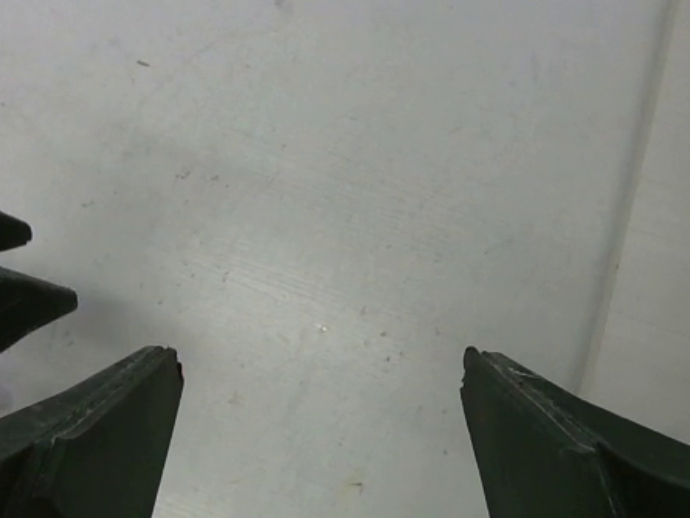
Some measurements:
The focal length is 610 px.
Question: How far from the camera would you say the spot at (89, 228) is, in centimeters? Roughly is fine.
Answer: approximately 47 centimeters

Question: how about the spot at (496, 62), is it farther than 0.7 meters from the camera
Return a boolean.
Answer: false

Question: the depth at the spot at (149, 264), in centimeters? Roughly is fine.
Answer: approximately 45 centimeters

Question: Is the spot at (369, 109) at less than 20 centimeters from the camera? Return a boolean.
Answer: false

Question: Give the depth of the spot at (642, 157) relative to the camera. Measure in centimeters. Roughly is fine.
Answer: approximately 40 centimeters

